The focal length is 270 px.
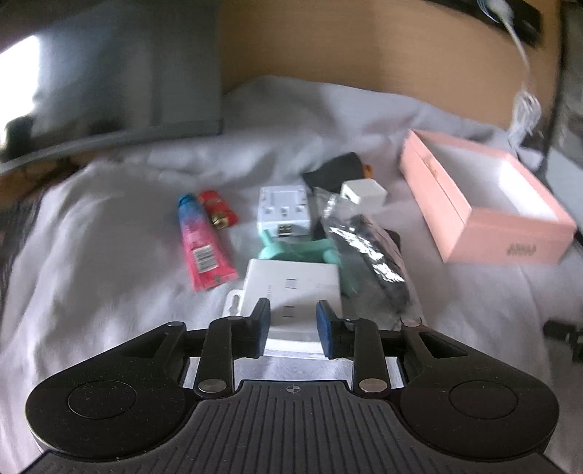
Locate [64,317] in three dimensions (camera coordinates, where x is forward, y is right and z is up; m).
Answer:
(0.160, -0.189, -0.064)

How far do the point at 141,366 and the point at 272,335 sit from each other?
0.105m

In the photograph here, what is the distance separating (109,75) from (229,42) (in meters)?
0.187

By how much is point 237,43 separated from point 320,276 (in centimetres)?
36.3

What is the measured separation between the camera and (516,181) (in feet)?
1.046

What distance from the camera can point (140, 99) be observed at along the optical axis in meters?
0.250

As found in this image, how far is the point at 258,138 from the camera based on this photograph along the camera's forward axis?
32.8 centimetres

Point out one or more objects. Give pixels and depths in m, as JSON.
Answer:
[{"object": "white box", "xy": [292, 288], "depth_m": 0.187}]

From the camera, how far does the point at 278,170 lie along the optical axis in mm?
346

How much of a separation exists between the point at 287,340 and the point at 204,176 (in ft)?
0.773

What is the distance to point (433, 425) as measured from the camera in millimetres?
43

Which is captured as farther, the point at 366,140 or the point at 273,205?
the point at 366,140

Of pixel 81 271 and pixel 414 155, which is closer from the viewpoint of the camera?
pixel 81 271

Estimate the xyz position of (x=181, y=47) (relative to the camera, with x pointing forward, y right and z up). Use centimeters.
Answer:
(22.0, -11.9, 20.7)

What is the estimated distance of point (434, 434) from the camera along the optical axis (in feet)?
0.132

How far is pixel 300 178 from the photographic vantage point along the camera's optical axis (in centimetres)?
35.3

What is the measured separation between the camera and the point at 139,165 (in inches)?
11.38
